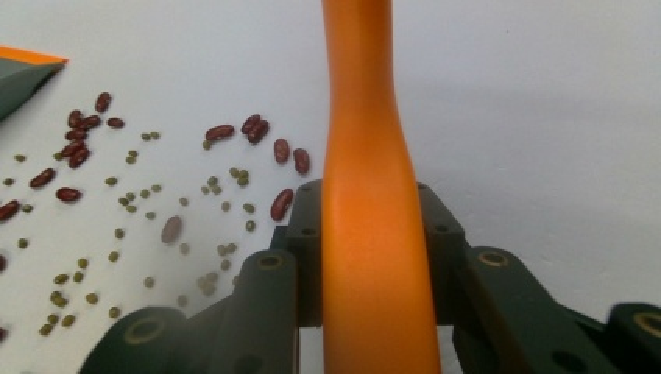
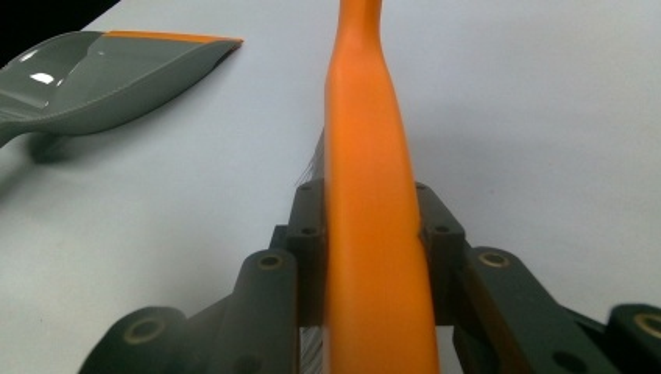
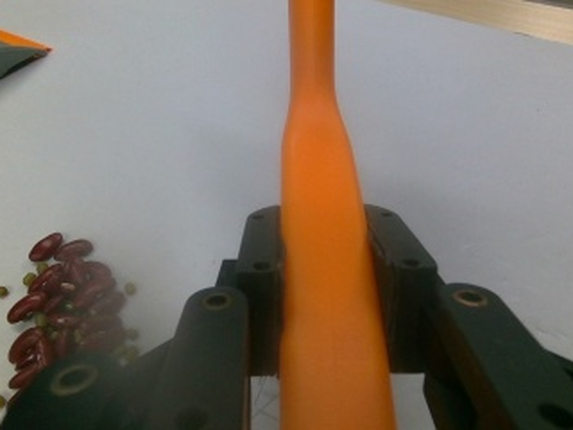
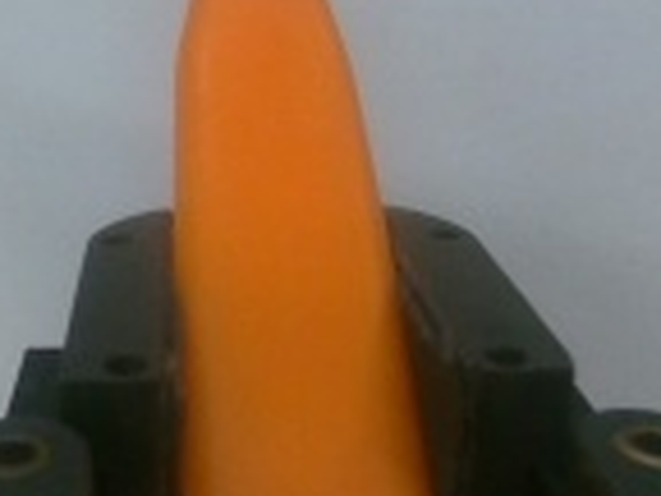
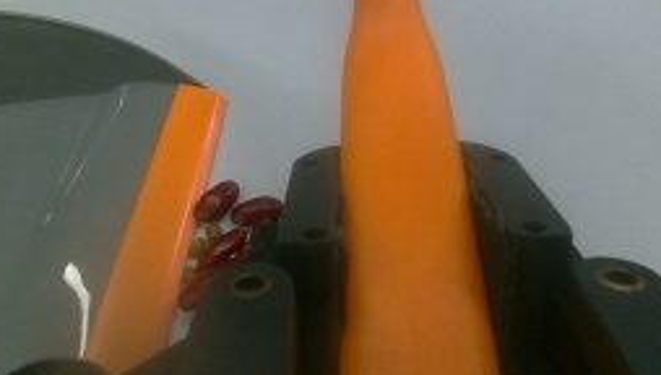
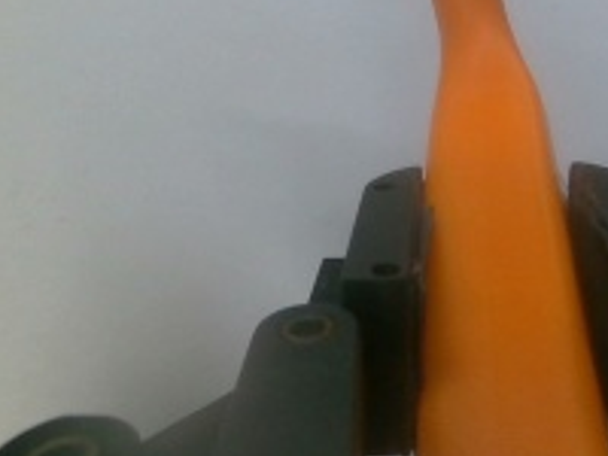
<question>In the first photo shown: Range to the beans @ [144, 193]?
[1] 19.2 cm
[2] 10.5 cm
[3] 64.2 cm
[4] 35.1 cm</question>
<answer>[1]</answer>
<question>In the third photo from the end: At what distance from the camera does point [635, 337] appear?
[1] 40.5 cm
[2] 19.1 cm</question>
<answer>[2]</answer>
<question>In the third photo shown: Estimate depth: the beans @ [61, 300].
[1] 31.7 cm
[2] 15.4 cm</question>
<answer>[2]</answer>
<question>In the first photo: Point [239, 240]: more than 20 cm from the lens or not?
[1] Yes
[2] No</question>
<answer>[2]</answer>
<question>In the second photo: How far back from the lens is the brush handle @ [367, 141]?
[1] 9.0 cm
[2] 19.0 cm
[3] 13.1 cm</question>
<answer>[1]</answer>
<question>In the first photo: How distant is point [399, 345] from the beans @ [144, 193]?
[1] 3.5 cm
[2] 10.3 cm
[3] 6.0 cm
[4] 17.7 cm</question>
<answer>[4]</answer>
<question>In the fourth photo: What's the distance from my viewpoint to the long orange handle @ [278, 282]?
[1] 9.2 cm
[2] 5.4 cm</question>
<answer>[1]</answer>
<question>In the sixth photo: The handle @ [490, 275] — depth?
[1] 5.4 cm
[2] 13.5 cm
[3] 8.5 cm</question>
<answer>[3]</answer>
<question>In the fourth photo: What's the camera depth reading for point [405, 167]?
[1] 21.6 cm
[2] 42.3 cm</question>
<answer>[1]</answer>
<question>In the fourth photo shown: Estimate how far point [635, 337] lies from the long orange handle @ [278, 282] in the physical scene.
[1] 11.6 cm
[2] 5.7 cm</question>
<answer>[1]</answer>
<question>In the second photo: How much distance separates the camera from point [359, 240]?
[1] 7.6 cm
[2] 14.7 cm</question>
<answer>[1]</answer>
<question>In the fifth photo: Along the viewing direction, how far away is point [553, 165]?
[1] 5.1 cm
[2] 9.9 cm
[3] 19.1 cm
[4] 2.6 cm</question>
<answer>[3]</answer>
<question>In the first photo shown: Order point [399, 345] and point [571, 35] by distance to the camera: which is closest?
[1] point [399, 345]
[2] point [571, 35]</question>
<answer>[1]</answer>
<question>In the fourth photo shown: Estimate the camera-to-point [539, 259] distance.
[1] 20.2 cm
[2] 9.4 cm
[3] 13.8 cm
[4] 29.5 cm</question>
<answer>[1]</answer>
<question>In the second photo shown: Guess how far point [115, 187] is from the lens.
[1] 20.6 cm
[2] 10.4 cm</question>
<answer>[1]</answer>
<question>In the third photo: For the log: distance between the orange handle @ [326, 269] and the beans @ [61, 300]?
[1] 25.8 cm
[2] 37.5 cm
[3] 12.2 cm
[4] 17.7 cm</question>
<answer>[3]</answer>
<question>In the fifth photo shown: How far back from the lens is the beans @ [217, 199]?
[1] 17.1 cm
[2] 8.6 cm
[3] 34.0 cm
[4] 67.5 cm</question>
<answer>[1]</answer>
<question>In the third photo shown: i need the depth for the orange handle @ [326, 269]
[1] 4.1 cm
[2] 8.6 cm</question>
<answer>[2]</answer>
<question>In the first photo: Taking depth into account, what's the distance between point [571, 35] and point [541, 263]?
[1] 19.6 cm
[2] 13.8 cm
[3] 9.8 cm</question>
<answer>[2]</answer>
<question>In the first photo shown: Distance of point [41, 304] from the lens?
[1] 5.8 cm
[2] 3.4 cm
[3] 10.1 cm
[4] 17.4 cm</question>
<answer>[4]</answer>
